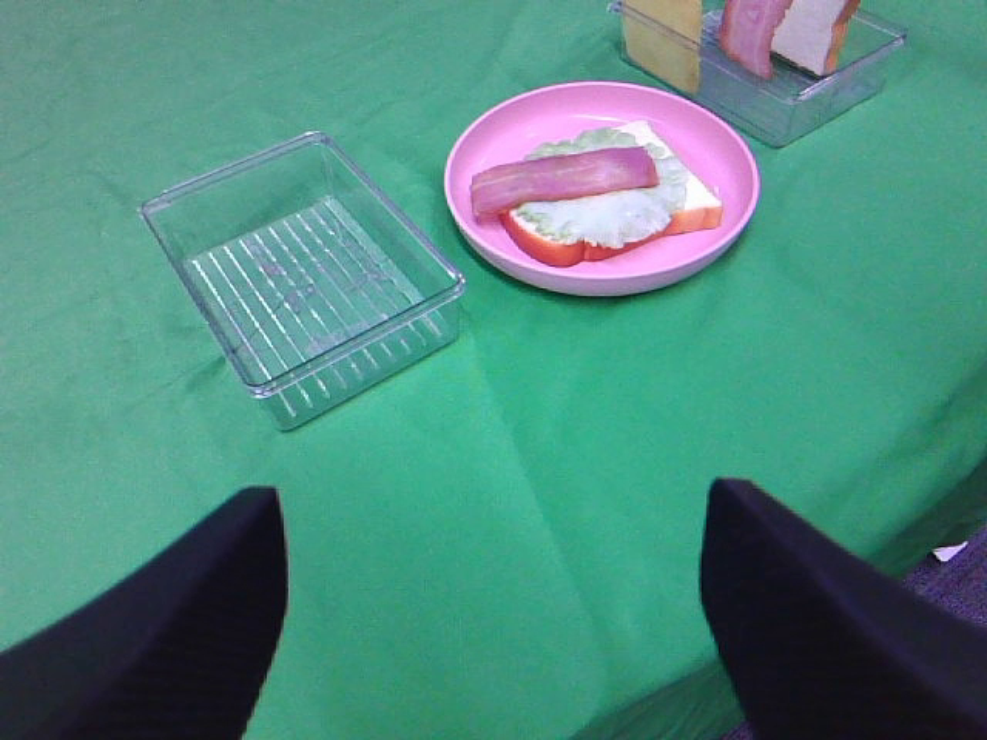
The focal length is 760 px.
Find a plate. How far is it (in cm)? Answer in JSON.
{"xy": [546, 114], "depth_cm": 58.2}
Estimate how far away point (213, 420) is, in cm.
43.7
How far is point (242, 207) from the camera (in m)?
0.530
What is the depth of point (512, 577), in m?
0.368
